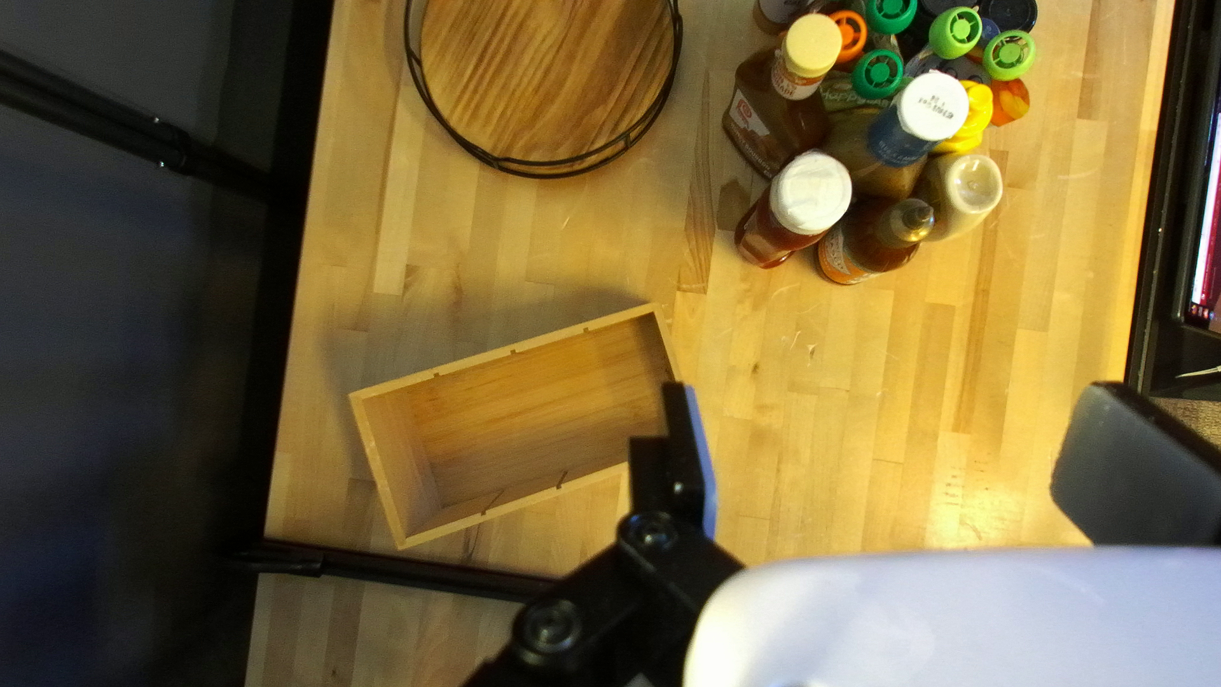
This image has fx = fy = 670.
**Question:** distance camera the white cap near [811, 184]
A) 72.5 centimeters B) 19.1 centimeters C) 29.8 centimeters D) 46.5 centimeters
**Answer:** D)

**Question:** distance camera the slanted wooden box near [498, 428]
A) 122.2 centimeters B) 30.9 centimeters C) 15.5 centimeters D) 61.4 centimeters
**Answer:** D)

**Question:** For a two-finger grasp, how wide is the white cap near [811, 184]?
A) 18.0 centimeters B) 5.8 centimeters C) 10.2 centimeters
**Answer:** B)

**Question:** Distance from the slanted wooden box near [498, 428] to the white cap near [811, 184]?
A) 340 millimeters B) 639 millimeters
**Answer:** A)

